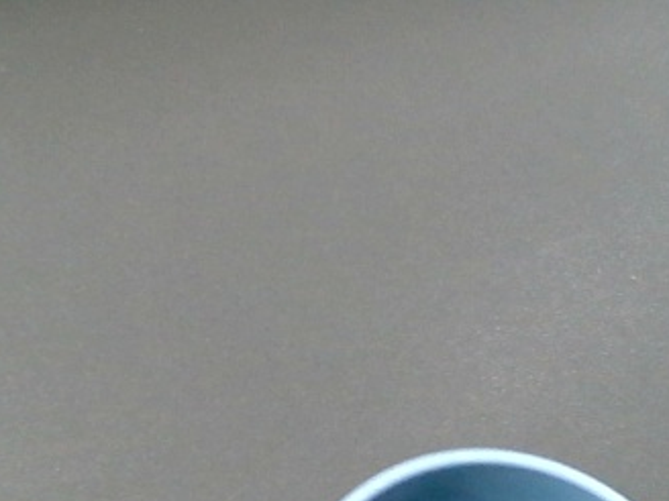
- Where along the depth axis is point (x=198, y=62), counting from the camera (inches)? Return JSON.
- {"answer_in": 13}
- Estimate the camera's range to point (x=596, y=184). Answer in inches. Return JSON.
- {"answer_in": 12}
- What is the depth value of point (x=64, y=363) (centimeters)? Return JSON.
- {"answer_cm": 26}
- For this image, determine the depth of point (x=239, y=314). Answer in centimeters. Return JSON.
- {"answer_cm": 27}
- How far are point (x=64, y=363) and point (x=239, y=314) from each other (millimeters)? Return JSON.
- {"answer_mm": 60}
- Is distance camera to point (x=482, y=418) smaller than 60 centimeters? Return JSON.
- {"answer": true}
